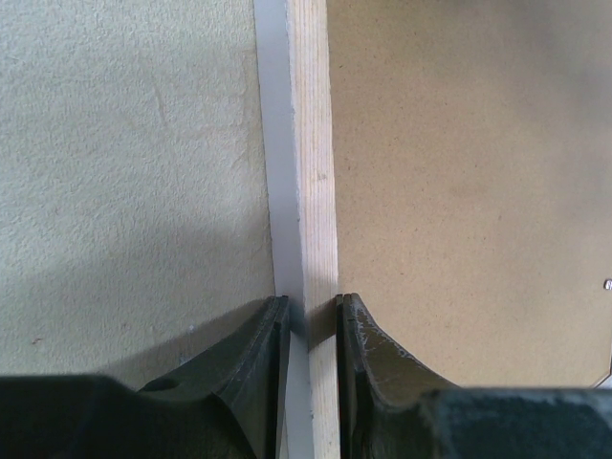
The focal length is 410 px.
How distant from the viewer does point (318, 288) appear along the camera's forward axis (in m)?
0.144

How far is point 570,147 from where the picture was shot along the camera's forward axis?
0.859 ft

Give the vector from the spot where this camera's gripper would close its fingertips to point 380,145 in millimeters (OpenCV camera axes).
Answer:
(27, -61, 19)

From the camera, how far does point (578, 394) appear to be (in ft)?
0.102

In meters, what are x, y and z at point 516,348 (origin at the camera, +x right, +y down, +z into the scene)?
(0.139, 0.078, 0.259)

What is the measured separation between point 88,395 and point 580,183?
0.328 m

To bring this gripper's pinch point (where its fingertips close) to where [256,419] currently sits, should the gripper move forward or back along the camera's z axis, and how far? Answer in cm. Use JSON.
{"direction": "back", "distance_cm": 6.1}

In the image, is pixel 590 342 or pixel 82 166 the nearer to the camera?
pixel 82 166

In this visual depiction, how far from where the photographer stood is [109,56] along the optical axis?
0.381 feet

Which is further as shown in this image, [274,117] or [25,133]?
[274,117]

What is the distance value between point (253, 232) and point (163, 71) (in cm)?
5.8

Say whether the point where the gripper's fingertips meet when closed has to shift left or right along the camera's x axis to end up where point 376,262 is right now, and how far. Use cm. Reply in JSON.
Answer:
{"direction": "right", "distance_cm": 2.7}

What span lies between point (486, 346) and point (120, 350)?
0.200 m

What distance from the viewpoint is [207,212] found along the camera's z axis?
0.450 ft

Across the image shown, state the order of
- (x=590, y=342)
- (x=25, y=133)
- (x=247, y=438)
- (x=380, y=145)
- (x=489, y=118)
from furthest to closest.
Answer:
(x=590, y=342), (x=489, y=118), (x=380, y=145), (x=25, y=133), (x=247, y=438)

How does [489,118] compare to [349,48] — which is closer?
[349,48]

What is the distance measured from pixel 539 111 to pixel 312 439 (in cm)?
21.7

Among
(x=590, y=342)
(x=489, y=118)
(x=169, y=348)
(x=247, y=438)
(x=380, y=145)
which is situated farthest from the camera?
(x=590, y=342)

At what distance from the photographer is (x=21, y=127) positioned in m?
0.108

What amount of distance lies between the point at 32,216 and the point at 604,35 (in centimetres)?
34.4

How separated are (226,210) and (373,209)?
0.207 ft

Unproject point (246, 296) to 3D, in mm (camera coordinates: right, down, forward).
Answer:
(-21, 24, 149)

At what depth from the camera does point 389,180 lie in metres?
0.174

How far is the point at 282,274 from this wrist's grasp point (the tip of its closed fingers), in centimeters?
1.5

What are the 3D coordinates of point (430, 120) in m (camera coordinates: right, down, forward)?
(0.056, -0.049, 0.182)

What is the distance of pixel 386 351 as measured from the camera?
9.0cm

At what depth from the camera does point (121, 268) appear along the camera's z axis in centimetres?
12.5
